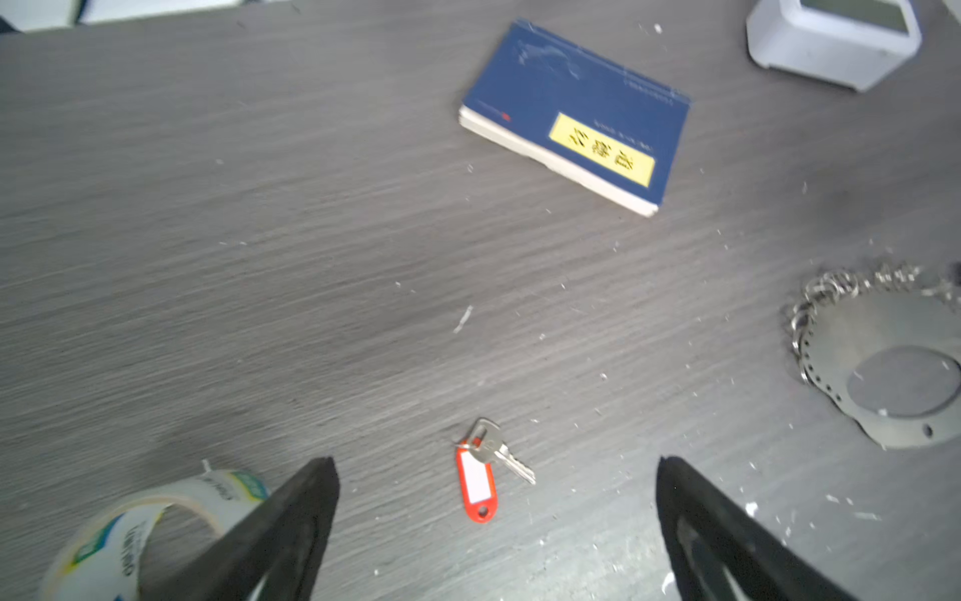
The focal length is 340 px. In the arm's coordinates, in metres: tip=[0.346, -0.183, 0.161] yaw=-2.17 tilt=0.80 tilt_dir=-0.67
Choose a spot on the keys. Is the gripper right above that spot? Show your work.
Keys: at (486, 466)
Going straight down, the gripper lands at: (472, 440)
Gap right in the image ≈ 0.010 m
Gap up in the image ≈ -0.015 m
Image right, in the arm's axes = (cos(yaw), sin(yaw)) = (cos(-2.17), sin(-2.17)) = (-0.564, -0.826)
Image up, in the arm's axes = (-sin(yaw), cos(yaw)) = (0.826, -0.564)
Move = gap right × image right + gap up × image up = 0.010 × (-0.564, -0.826) + (-0.015) × (0.826, -0.564) = (-0.018, 0.000) m
New position = tip + move = (0.346, -0.183) + (-0.018, 0.000) = (0.328, -0.183) m
Distance to move = √((-0.018)² + 0.000²) = 0.018 m
Lined up (within 0.02 m)? 0.018 < 0.02, so yes
